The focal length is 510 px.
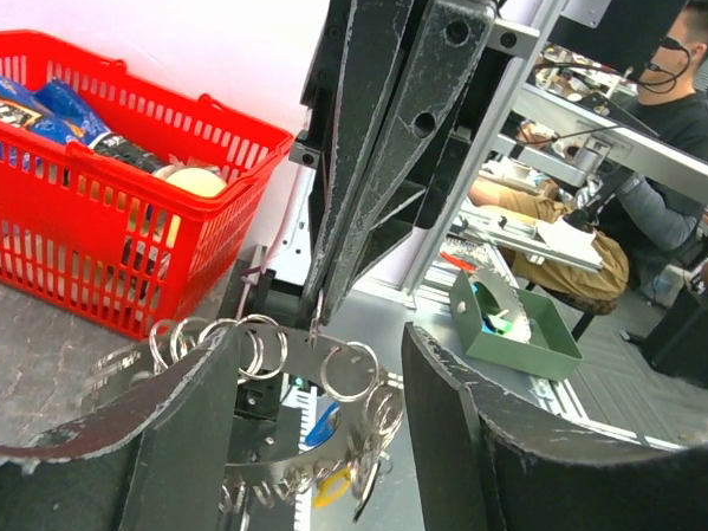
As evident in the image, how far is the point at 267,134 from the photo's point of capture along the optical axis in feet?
2.490

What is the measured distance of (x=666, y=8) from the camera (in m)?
0.820

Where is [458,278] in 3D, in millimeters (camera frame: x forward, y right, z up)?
(1007, 200, -26)

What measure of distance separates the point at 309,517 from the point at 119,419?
49.7 centimetres

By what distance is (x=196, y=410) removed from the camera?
0.101 m

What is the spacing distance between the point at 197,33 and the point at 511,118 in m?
0.574

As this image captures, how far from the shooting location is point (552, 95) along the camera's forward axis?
36.20 inches

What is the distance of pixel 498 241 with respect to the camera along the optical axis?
1.403 metres

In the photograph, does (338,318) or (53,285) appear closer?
(53,285)

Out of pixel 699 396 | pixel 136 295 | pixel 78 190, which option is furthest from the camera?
pixel 699 396

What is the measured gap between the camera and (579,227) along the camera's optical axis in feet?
4.868

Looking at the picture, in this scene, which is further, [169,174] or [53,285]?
[169,174]

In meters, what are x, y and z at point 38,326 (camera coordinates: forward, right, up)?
(0.594, -0.383, -0.075)

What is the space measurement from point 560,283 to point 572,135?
0.737 m

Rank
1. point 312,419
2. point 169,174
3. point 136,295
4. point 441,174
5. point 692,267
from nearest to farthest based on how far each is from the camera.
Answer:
point 441,174, point 136,295, point 312,419, point 169,174, point 692,267

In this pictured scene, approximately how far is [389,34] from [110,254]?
0.476 metres

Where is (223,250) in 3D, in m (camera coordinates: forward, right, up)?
(0.697, -0.180, 0.021)

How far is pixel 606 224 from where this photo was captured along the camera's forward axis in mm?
1528

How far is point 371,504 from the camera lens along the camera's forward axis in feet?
1.852

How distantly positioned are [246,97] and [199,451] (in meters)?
0.776

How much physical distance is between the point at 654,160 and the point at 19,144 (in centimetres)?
93.0

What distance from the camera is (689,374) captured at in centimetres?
295.6

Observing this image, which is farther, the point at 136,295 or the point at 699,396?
the point at 699,396
